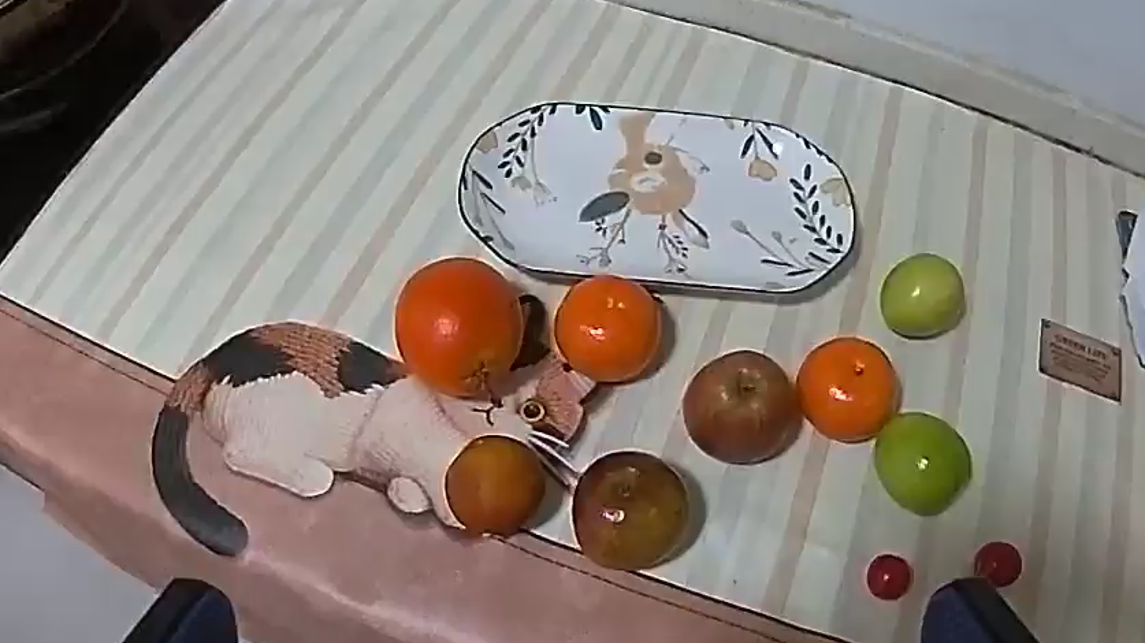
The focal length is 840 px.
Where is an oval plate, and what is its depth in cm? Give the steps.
Position in the image: (724, 204)
Edges: (458, 179), (853, 216)
Span in pixels = √((853 − 458)² + (216 − 179)²) = 397 px
Actual span ≈ 27.7 cm
Depth = focal length × actual span ÷ span in pixels = 840 × 27.7 ÷ 397 = 58.6 cm
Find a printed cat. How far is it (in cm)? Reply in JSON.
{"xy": [298, 407], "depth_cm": 50.8}
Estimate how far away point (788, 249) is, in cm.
56.6
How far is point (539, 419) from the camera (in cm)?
50.7
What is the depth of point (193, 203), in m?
0.595
